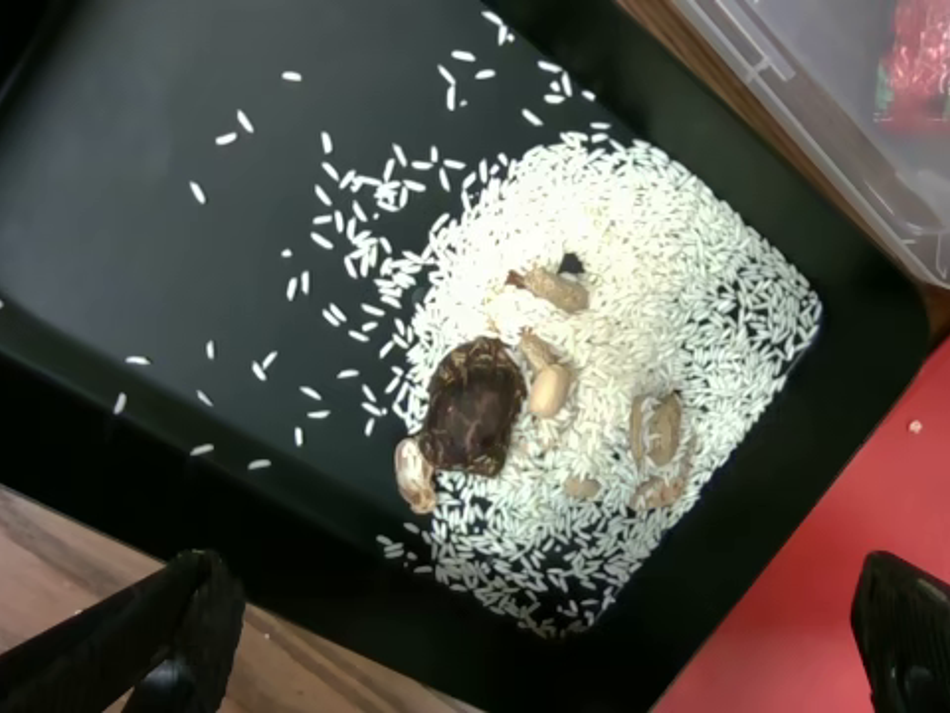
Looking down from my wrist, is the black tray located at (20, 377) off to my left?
yes
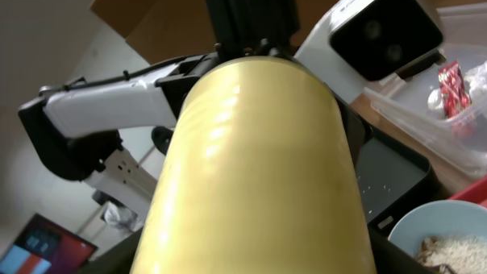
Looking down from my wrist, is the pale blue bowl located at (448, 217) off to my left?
no
